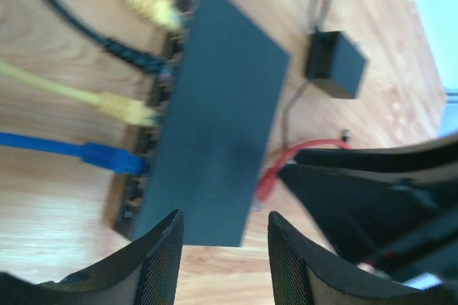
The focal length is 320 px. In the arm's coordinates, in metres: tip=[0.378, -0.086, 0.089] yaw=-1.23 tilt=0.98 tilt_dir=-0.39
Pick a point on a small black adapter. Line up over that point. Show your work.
Small black adapter: pixel (335, 66)
Spot straight below the gripper: (161, 200)
Offset right in the image ≈ 0.188 m
Offset up in the image ≈ 0.096 m
Image right, in the arm's axes = (cos(yaw), sin(yaw)) = (cos(-1.23), sin(-1.23)) = (0.334, -0.942)
Image up, in the arm's axes = (-sin(yaw), cos(yaw)) = (0.942, 0.334)
Move = offset right × image right + offset up × image up = 0.188 × (0.334, -0.942) + 0.096 × (0.942, 0.334) = (0.153, -0.145) m
New position = tip + move = (0.378, -0.086) + (0.153, -0.145) = (0.531, -0.231) m
Distance to move = √(0.153² + (-0.145)²) = 0.211 m
Lined up before moving (within 0.02 m)? 0.211 ≥ 0.02, so no
